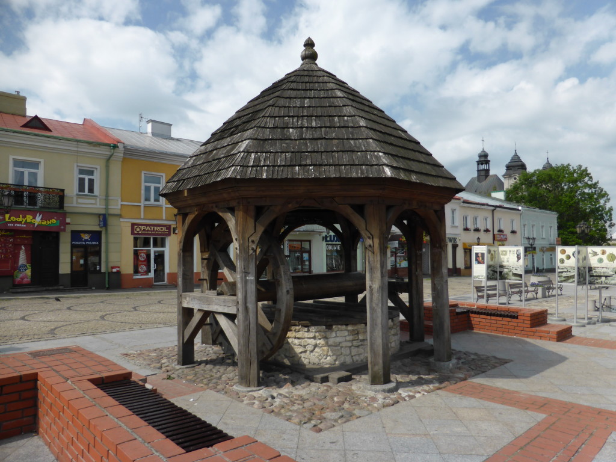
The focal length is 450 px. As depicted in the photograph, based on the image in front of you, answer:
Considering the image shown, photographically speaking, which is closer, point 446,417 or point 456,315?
point 446,417

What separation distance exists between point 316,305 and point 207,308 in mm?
2497

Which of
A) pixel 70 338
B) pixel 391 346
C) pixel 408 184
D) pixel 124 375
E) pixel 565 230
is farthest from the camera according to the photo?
pixel 565 230

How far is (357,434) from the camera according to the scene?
413cm

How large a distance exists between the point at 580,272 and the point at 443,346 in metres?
7.22

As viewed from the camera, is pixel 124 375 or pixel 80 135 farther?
pixel 80 135

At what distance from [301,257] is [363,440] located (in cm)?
2725

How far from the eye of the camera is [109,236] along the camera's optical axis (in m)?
22.1

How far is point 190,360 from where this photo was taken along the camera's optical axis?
679 centimetres

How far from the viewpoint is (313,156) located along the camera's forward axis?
5.54 meters

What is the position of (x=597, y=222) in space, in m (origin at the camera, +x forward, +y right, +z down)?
(48.75, 31.18, -0.94)

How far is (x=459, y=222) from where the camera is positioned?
3672 centimetres

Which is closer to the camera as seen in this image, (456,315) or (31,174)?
(456,315)

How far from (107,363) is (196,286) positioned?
14990mm

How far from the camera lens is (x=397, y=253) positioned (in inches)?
1406

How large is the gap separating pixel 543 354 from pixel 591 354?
894 mm

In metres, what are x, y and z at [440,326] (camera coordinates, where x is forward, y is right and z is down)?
(6.62, 1.93, 1.41)

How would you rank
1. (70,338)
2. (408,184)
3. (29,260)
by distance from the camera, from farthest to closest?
(29,260) > (70,338) > (408,184)

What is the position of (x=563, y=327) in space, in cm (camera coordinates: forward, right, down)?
(891, 504, 190)

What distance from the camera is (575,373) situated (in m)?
6.30

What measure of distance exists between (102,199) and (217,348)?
1674 centimetres

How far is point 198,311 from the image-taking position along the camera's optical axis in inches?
256

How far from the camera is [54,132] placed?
72.9 feet
